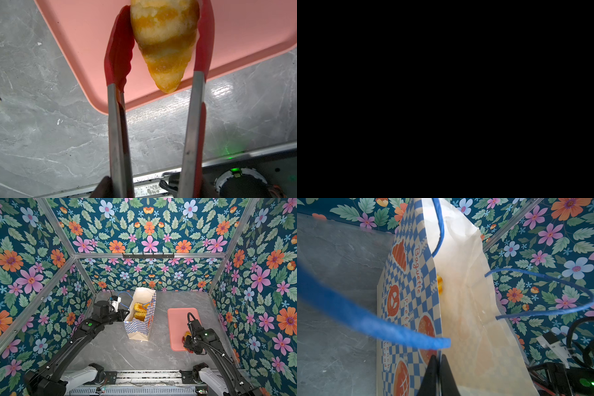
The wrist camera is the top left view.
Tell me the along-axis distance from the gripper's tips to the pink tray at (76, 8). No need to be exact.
15 centimetres
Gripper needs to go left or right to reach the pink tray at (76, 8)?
left
